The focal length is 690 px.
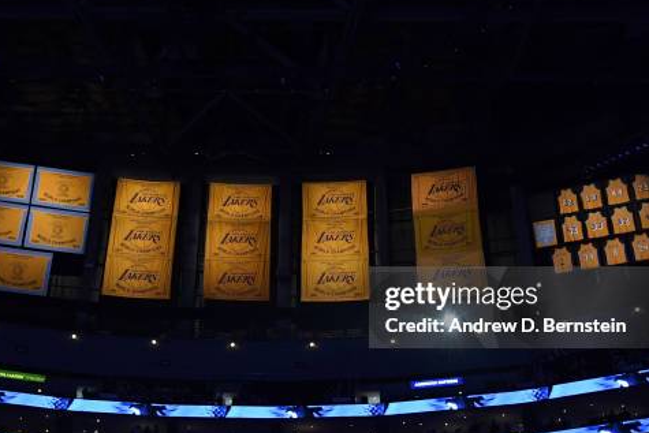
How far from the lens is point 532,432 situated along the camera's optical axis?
27.4 metres

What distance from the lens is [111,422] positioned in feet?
100

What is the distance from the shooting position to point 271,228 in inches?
1263

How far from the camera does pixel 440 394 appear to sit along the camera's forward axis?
29522mm

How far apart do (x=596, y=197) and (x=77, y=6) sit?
71.8ft

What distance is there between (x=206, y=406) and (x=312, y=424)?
16.5ft

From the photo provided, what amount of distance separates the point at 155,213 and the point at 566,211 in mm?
18081

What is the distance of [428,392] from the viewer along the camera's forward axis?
29.9m

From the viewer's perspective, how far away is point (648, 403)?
27.6m

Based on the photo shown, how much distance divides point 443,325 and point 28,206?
18.9 meters

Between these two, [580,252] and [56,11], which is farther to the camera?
[580,252]

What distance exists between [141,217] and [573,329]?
1913cm

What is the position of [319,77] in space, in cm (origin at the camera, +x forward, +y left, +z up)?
(2434, 20, 492)

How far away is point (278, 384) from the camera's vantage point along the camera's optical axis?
103ft

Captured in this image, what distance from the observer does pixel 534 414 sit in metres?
29.3

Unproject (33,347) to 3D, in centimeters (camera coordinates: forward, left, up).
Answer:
(2972, 1277, -576)

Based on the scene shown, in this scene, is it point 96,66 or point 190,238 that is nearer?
point 96,66

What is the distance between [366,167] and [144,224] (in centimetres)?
1100

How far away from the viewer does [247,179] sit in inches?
1334

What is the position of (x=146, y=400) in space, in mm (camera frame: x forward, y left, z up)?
(29723, 7737, -8035)

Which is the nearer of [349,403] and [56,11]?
[56,11]
